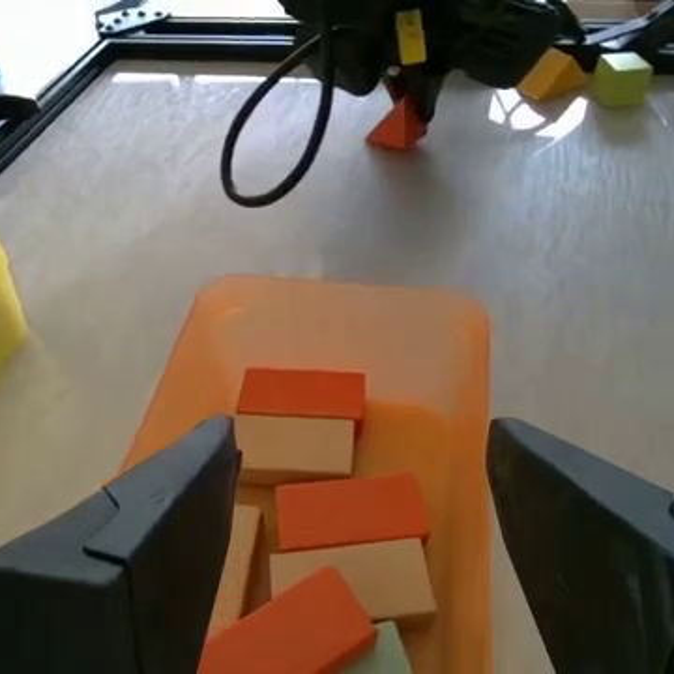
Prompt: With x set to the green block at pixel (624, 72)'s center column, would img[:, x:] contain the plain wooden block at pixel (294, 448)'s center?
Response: no

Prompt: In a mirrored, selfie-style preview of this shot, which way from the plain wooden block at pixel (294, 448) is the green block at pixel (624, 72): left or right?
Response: left

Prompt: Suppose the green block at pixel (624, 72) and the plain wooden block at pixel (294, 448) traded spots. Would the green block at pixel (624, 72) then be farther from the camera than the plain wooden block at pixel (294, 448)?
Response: no

